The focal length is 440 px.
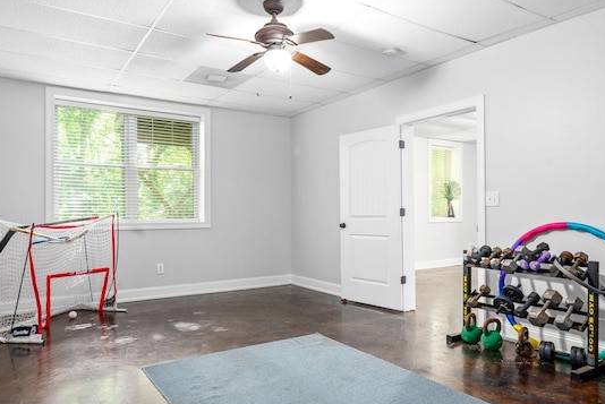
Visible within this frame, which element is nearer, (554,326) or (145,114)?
(554,326)

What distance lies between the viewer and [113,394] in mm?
2696

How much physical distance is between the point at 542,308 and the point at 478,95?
77.3 inches

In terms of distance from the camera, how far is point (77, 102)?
17.7ft

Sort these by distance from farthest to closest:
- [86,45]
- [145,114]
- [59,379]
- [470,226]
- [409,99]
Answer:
[470,226], [145,114], [409,99], [86,45], [59,379]

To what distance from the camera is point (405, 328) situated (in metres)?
4.16

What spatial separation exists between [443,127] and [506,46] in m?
4.15

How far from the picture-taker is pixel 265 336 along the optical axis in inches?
154

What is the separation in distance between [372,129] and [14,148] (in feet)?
13.3

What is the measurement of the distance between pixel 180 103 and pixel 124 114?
732 millimetres

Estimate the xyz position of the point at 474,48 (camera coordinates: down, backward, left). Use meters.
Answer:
(-1.39, -3.98, -1.55)

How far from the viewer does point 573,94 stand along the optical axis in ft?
11.0

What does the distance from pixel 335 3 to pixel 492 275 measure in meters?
2.68

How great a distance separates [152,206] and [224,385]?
11.7 feet

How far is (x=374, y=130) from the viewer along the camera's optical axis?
17.0 ft

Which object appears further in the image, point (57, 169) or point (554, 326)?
point (57, 169)

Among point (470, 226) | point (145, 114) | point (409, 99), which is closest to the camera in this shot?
point (409, 99)

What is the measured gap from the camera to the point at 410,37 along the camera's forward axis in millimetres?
3777

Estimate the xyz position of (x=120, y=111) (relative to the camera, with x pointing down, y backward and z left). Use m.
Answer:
(-1.15, -5.64, 2.30)

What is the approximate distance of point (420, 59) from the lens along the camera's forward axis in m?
4.29

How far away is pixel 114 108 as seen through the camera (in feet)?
18.4

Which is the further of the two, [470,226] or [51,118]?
[470,226]

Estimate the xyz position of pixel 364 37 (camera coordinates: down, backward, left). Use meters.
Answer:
(-1.40, -3.77, -0.53)
